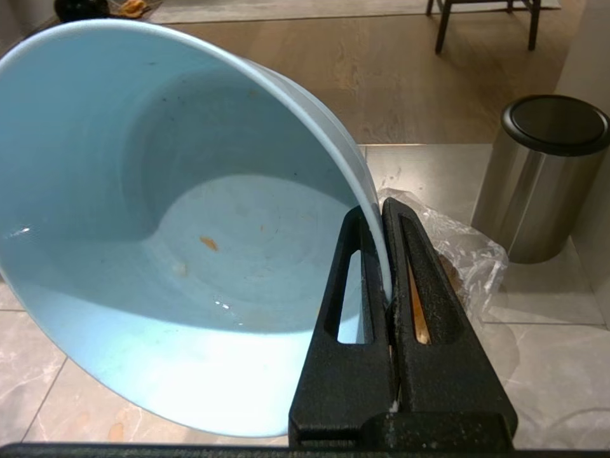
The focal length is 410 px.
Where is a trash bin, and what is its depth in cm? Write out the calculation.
Pixel: (555, 137)
Opposite edges: (491, 156), (584, 198)
Span in the image = sqrt((584 - 491)^2 + (198 - 156)^2) = 102 px
Real span: about 19.9 cm
Depth = focal length * real span / span in the image = 410 * 19.9 / 102 = 80.0 cm
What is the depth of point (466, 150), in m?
1.25
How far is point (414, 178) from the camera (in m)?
1.18
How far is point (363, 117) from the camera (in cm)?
140.6
